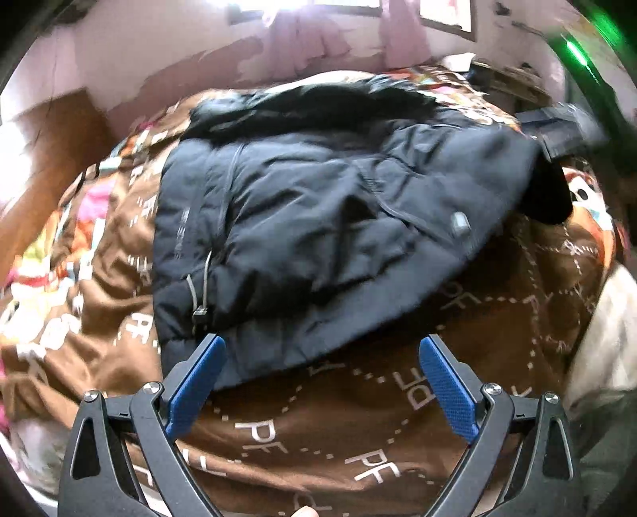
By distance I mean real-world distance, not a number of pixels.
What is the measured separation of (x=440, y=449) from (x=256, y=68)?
148.4 centimetres

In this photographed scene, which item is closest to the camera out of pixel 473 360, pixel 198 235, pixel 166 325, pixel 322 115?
pixel 473 360

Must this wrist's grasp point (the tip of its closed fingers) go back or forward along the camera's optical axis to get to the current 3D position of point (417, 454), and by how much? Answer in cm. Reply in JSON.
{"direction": "back", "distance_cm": 2.3}

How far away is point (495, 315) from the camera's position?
0.133 metres

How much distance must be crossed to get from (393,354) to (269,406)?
0.278ft

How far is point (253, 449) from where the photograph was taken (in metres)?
0.118

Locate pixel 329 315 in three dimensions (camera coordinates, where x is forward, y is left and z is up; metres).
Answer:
(0.154, -0.006, -0.031)

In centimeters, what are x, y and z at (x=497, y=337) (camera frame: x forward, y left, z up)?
(12.5, -11.6, -4.5)

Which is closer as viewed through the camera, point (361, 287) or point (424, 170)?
point (361, 287)

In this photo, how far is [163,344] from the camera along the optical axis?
147mm

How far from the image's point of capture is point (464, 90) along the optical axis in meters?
0.859

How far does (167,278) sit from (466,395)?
0.669ft

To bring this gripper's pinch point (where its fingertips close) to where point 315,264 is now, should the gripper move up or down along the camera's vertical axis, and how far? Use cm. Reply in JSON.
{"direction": "up", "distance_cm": 3.7}

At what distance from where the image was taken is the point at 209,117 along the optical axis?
0.293 metres

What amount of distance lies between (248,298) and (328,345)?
6.1cm

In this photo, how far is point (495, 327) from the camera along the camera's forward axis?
0.421ft

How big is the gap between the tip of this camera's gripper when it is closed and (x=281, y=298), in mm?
39

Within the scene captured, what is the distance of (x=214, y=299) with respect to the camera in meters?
0.158

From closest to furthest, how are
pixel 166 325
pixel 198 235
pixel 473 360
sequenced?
pixel 473 360
pixel 166 325
pixel 198 235

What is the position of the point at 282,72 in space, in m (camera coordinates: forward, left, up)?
(0.949, 0.191, 1.001)

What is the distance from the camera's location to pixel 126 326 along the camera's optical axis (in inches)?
6.70

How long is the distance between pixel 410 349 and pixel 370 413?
0.048 m

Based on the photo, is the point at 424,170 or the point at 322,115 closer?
the point at 424,170

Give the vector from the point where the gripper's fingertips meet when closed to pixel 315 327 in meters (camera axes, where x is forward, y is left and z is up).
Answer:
(0.021, 0.002, -0.003)

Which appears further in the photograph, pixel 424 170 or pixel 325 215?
pixel 424 170

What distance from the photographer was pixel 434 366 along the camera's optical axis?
9.3 centimetres

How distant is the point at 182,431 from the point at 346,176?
0.217m
